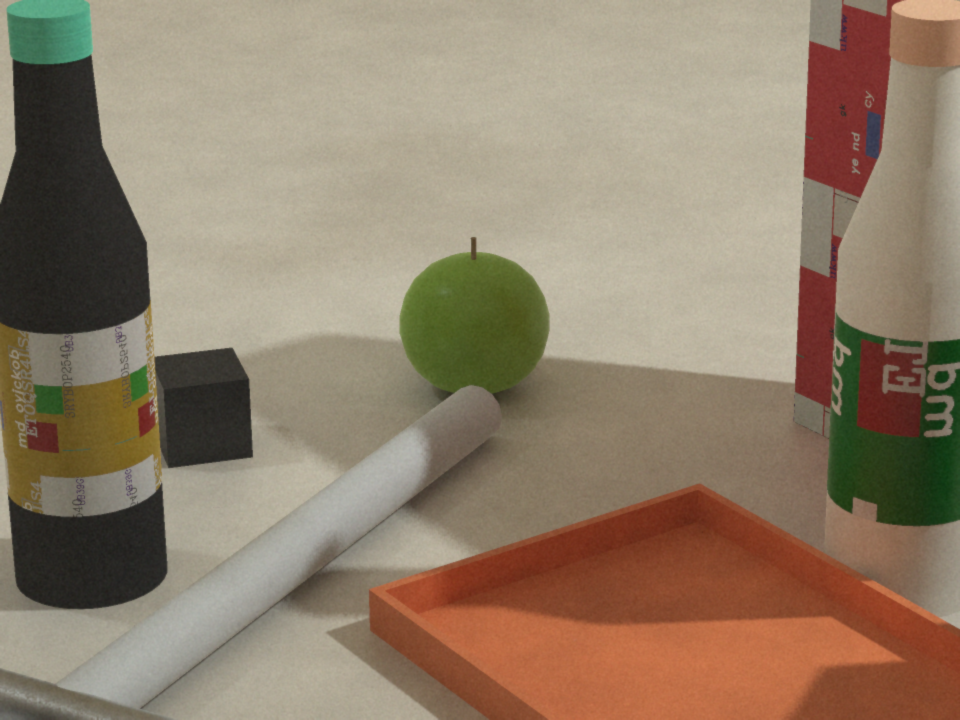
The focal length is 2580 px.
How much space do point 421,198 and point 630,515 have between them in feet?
1.45

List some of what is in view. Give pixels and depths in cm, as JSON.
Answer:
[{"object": "block", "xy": [203, 407], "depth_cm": 110.8}]

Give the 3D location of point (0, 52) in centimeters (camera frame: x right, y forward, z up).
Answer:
(-32.0, 171.8, 20.5)

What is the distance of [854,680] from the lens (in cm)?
93.5

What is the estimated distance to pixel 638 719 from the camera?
0.91 m

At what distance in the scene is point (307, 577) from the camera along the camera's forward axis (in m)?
1.01

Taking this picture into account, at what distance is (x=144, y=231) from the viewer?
1392mm

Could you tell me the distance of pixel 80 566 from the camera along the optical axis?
990 mm

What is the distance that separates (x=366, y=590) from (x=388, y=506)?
0.05 metres

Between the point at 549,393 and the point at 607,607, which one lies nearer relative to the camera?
the point at 607,607

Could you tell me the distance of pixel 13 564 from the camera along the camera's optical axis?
103.2 cm

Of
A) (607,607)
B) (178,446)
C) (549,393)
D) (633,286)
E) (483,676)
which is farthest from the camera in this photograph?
(633,286)

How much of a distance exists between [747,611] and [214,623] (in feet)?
0.67

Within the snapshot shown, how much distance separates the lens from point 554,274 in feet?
4.35

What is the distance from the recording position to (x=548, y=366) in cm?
121.4

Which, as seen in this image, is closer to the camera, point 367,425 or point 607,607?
point 607,607

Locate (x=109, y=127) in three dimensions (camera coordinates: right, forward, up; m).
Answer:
(-0.225, 1.563, 0.141)

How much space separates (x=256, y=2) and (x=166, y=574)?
2.872 feet
